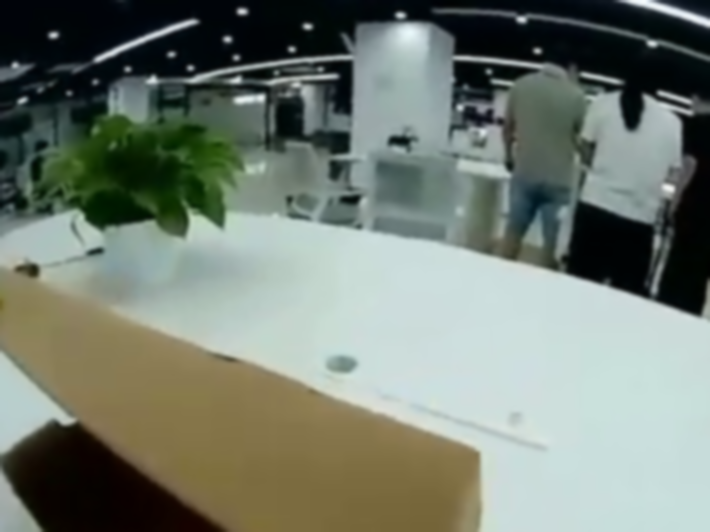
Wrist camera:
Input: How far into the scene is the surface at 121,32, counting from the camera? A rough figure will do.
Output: roughly 4.7 metres
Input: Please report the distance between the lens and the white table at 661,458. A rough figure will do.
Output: roughly 0.4 metres
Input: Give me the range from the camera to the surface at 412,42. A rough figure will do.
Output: roughly 5.2 metres
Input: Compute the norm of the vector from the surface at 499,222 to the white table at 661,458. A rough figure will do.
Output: roughly 3.3 metres
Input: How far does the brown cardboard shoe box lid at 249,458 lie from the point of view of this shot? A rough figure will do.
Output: roughly 0.1 metres
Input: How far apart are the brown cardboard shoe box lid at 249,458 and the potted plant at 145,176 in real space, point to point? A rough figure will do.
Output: roughly 0.7 metres
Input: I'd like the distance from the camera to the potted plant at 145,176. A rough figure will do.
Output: roughly 0.6 metres
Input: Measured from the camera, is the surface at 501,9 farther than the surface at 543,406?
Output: yes
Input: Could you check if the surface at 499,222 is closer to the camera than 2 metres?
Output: no
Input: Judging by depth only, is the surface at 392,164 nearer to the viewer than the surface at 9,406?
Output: no
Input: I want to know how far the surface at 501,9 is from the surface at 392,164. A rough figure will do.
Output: roughly 3.4 metres
